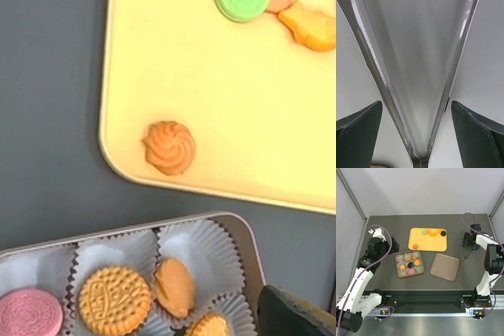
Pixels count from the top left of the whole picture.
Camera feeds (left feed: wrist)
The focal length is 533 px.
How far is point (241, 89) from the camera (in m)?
0.436
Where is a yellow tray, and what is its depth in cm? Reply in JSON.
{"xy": [270, 108], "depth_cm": 44.2}
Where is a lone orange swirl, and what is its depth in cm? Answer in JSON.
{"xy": [172, 146], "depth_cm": 39.2}
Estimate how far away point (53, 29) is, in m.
0.391
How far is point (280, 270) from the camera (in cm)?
42.3
